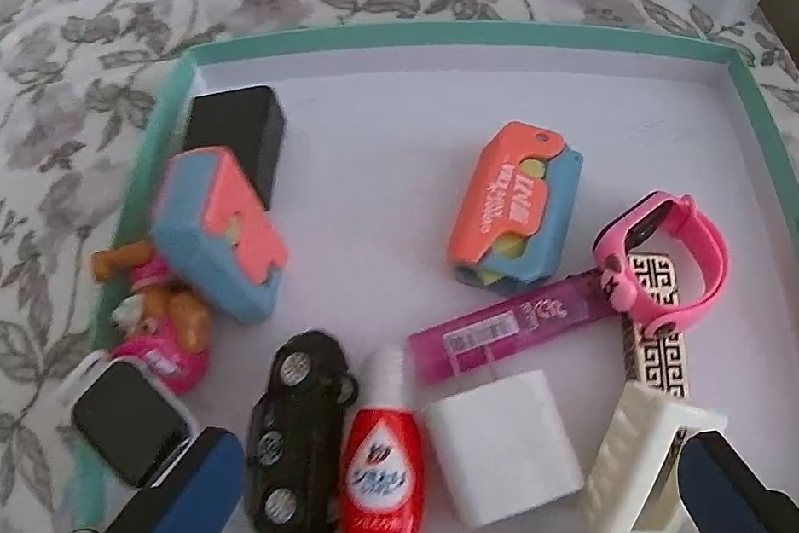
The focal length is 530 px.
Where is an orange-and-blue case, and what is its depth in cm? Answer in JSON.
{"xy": [514, 202], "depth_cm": 19.8}
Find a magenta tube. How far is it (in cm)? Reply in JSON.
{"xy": [498, 333], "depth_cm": 18.7}
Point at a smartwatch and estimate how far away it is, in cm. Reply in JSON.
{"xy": [128, 432], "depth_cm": 13.5}
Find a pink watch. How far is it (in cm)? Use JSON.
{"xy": [684, 257], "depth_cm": 21.5}
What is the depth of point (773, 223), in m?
0.216
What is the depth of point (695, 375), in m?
0.193
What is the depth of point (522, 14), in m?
0.281
